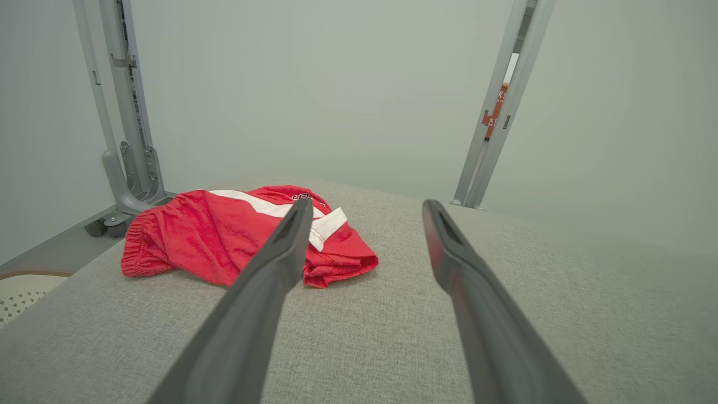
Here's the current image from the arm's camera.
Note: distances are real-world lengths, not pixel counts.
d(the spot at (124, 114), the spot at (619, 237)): 1.528 m
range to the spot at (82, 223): 0.748 m
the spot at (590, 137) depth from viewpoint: 0.680 m
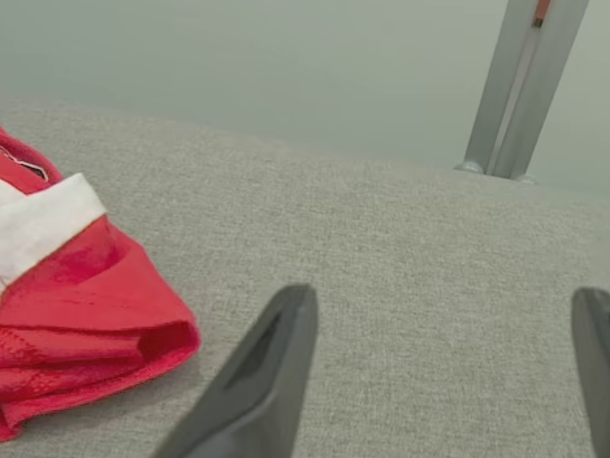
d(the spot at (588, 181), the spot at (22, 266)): 0.677 m
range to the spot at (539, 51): 0.673 m
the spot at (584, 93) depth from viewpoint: 0.686 m
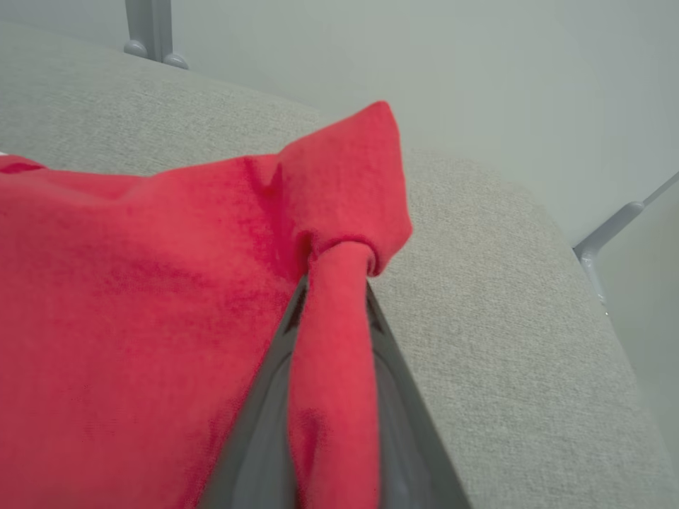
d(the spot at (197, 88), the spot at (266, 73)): 0.336 m
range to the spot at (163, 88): 0.271 m
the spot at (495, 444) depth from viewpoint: 0.172 m
